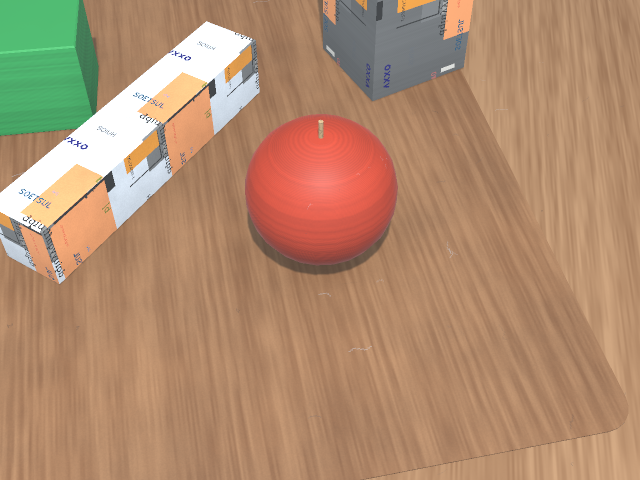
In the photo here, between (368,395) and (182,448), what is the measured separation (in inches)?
3.61

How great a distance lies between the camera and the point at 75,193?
1.506 feet

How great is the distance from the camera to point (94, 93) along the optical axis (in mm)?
566

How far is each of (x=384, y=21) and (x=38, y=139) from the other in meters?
0.23

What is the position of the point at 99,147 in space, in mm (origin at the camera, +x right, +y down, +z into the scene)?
(-121, -51, 483)

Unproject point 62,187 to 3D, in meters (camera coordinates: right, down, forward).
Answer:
(-0.135, -0.028, 0.462)

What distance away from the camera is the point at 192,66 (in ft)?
1.74

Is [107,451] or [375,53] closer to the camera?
[107,451]

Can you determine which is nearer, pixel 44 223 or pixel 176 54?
pixel 44 223

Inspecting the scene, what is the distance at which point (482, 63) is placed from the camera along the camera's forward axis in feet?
1.97

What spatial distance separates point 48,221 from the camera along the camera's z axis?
1.463 feet

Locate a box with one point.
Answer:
(126,151)

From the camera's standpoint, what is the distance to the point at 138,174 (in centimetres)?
49.5

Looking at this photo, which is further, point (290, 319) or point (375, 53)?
point (375, 53)

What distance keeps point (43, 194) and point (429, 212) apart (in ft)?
0.70

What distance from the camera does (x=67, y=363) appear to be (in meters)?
0.44

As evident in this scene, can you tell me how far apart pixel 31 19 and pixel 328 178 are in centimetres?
22.8

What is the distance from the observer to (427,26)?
55.1 cm
